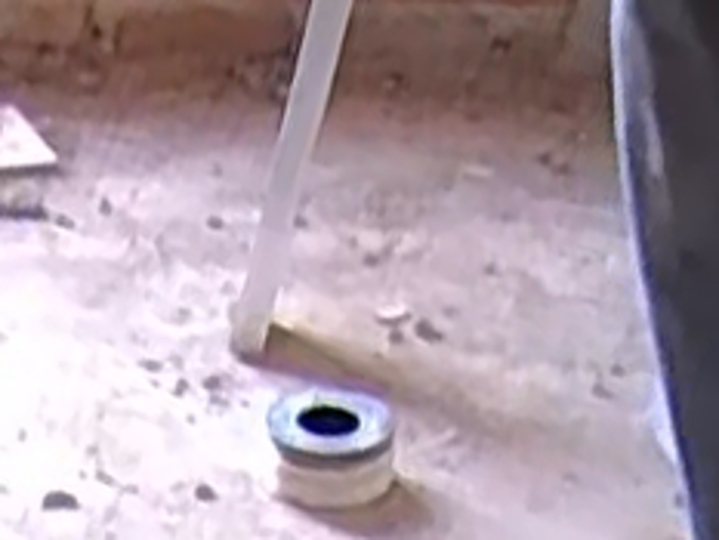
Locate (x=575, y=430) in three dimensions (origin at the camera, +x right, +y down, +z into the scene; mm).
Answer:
(144, 107, 1238)

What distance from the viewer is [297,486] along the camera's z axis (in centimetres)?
113.0

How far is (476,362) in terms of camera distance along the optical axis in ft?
4.296

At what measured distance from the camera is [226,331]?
132.9 centimetres

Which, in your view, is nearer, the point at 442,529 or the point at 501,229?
the point at 442,529

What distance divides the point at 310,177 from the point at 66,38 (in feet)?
1.412

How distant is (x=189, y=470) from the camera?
1.153 metres

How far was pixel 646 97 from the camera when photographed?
1.777 ft

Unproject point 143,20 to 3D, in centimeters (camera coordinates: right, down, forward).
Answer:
(-21.0, -24.2, 179.5)

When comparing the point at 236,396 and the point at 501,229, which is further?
the point at 501,229

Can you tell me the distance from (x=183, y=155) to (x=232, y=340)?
39.1cm

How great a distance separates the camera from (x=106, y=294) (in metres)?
1.398

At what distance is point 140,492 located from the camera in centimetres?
113.6

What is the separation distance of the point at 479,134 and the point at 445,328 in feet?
1.564

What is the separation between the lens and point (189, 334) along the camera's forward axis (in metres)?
1.318

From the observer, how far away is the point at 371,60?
6.006 ft

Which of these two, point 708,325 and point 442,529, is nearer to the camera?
point 708,325

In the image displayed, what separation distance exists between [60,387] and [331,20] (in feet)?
1.826

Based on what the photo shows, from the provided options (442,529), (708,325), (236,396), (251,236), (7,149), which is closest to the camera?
(708,325)

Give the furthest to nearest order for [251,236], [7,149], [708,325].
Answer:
[7,149] > [251,236] > [708,325]

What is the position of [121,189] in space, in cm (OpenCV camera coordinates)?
(-20.8, -7.0, 160.8)

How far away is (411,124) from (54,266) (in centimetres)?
49.5

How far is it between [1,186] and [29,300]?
7.99 inches
